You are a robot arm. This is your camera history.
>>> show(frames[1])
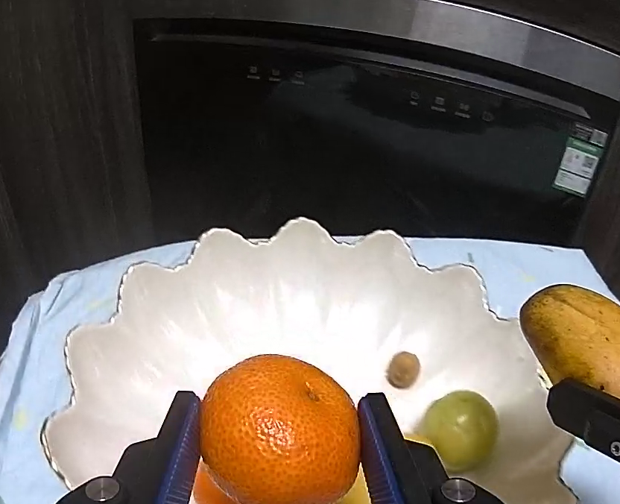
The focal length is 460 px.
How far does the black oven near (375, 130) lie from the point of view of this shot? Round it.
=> Approximately 51 cm
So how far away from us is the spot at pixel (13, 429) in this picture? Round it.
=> Approximately 23 cm
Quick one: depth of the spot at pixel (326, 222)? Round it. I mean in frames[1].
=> Approximately 61 cm
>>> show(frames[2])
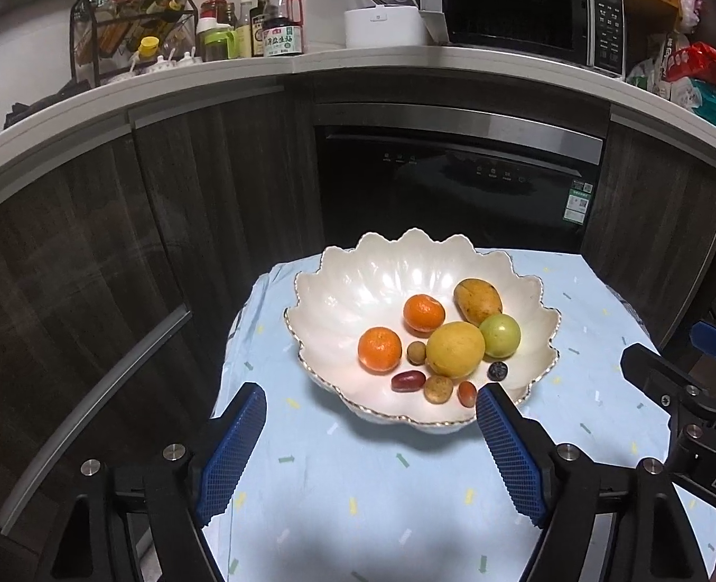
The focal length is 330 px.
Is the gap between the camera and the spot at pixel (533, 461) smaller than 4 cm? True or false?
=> False
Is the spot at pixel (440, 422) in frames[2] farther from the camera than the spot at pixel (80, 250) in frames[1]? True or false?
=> False
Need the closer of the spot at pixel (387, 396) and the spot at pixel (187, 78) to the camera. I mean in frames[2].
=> The spot at pixel (387, 396)
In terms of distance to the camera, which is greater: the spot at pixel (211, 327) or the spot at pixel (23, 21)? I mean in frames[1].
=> The spot at pixel (23, 21)
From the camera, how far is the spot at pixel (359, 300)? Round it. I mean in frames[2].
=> Approximately 39 cm
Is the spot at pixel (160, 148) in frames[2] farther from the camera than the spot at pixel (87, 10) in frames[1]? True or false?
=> False
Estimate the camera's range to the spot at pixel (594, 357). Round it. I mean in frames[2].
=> Approximately 32 cm
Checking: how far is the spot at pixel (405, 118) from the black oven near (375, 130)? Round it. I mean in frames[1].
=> Approximately 4 cm
